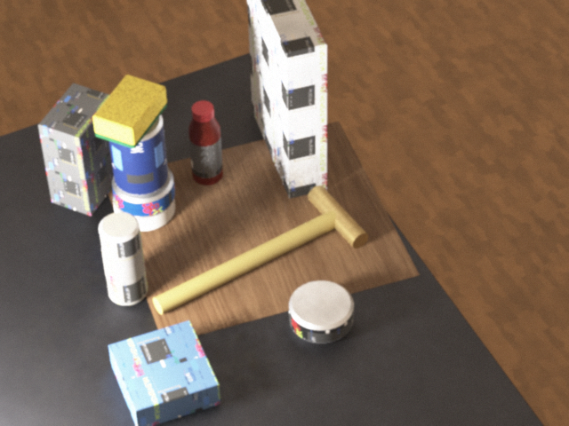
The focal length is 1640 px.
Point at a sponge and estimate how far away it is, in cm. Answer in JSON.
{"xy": [130, 111], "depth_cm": 214.4}
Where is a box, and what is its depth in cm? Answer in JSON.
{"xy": [76, 151], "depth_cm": 222.4}
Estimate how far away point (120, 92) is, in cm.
216.9
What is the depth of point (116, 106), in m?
2.150
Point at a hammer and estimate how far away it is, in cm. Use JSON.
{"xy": [269, 250], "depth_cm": 223.2}
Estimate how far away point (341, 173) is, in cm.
236.2
